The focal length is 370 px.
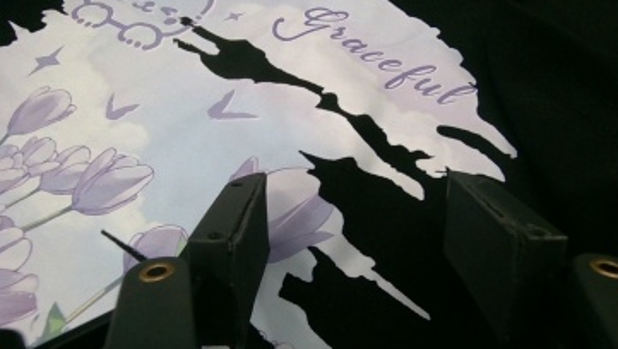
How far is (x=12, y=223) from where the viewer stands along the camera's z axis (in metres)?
0.113

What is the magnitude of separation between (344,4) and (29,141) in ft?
0.426

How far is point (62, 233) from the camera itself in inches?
4.33

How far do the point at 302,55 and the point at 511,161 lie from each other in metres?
0.083

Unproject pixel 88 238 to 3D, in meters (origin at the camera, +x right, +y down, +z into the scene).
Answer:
(-0.063, 0.019, 0.109)

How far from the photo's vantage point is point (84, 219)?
0.368 feet

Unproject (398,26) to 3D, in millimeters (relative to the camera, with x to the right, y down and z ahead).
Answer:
(36, -60, 149)

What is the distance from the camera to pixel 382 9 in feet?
0.510

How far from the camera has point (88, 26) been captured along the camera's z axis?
6.34 inches

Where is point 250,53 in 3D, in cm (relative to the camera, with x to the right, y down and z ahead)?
(-2.2, -4.7, 14.5)

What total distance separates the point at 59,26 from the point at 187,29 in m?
0.058

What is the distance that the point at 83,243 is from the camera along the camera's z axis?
108mm

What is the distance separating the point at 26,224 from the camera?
0.369 feet

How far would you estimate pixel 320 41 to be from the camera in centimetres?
14.6

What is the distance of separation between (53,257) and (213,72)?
0.259ft

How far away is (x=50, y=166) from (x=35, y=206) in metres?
0.015

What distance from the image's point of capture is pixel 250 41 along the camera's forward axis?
14.8 cm

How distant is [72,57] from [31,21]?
1.42 inches
